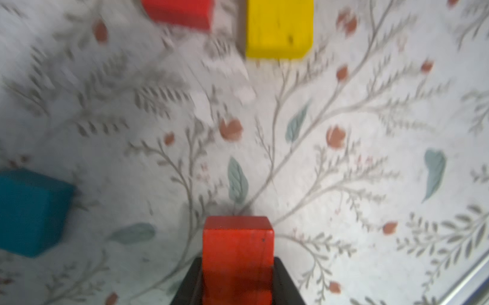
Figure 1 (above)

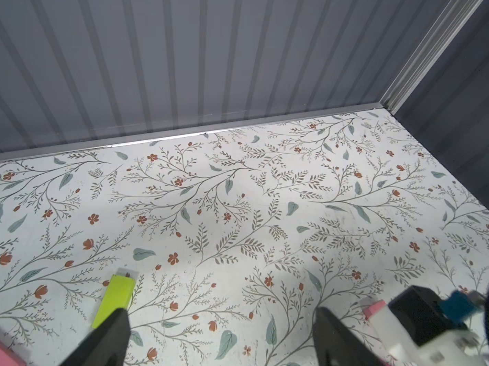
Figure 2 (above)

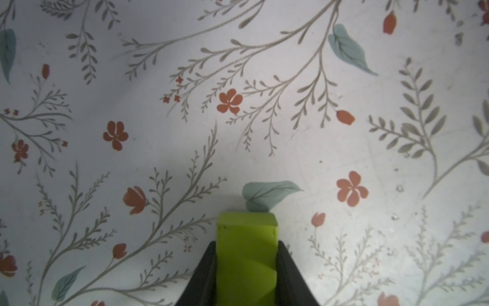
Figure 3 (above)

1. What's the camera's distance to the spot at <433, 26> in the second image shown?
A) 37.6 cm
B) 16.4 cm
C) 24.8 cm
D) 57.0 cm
D)
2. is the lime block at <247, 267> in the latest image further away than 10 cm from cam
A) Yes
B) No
B)
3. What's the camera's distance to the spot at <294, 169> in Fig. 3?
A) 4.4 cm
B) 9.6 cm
B)
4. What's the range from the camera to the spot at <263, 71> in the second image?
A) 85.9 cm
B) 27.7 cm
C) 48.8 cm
C)
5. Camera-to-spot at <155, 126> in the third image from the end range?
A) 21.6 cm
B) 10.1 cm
B)
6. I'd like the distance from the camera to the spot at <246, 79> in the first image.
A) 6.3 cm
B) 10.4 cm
B)
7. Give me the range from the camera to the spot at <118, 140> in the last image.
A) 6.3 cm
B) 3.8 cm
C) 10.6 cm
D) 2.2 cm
C)
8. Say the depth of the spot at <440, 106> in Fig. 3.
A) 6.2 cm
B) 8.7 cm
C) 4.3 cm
B)
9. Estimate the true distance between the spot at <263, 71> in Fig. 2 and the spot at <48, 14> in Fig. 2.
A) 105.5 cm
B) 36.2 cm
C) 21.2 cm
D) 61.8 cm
B)
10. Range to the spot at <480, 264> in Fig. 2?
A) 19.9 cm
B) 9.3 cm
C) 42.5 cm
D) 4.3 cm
C)
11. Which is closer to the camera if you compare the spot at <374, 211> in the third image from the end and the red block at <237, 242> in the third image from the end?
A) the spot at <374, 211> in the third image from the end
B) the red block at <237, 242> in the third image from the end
B)
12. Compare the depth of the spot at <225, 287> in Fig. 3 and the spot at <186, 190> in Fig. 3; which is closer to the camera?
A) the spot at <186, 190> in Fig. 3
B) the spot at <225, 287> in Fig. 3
B)
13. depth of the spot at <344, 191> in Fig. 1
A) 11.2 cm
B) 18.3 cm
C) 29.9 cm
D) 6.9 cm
A)
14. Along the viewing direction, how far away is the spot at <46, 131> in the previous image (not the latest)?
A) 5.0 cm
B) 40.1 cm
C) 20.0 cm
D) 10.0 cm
B)
